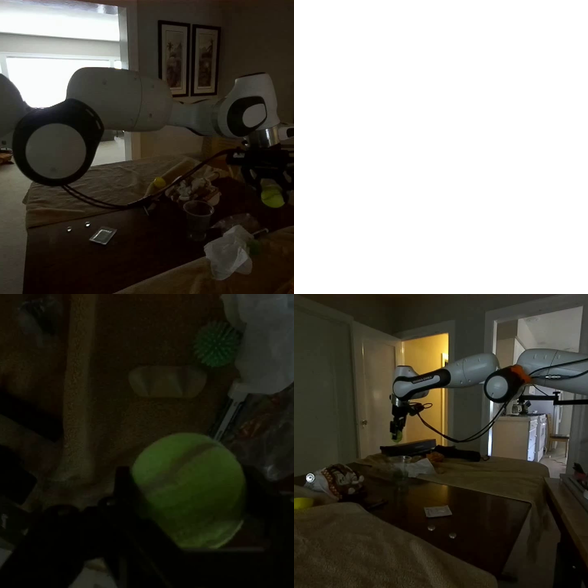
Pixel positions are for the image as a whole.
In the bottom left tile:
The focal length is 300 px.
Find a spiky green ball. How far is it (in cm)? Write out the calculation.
Position in the image: (218, 344)
Endpoints: (195, 337), (238, 350)
Apparent span = sqrt((238 - 195)**2 + (350 - 337)**2) = 45 px
Actual span ~ 4.0 cm
Depth = focal length * actual span / apparent span = 300 * 4.0 / 45 = 26.7 cm
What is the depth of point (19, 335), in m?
0.308
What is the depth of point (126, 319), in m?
0.278
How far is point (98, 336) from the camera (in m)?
0.289
